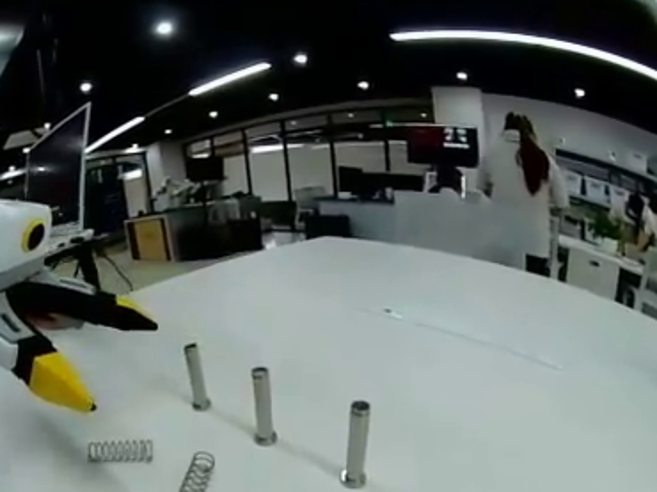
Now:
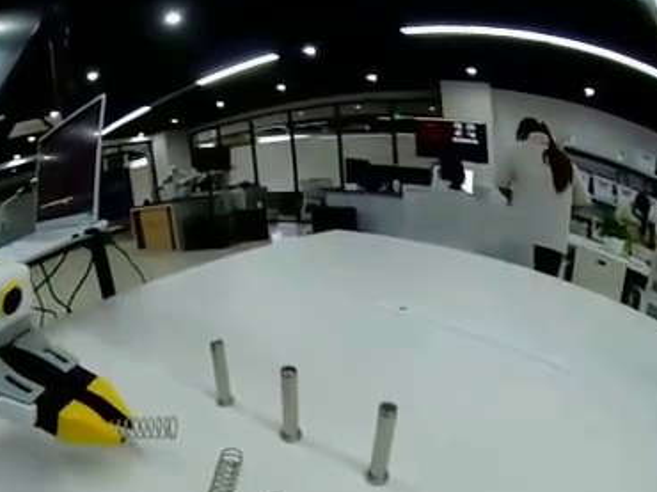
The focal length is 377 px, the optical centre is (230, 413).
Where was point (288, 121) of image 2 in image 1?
[281, 131]
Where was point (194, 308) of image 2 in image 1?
[178, 315]
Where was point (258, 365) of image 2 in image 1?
[237, 369]
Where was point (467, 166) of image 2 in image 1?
[461, 171]
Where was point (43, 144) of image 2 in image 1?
[31, 155]
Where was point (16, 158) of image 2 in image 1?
[11, 170]
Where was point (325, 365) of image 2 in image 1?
[308, 368]
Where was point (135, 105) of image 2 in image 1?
[129, 116]
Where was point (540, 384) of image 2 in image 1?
[530, 382]
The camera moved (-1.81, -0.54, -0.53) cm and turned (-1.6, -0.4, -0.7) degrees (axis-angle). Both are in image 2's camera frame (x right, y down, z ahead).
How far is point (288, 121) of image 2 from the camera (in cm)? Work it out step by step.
In image 1: (281, 131)
Lens distortion: too large to triangulate
Estimated depth ~ 441.6 cm
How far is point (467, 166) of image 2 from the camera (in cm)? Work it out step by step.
In image 1: (461, 171)
Lens distortion: too large to triangulate
Estimated depth ~ 217.8 cm
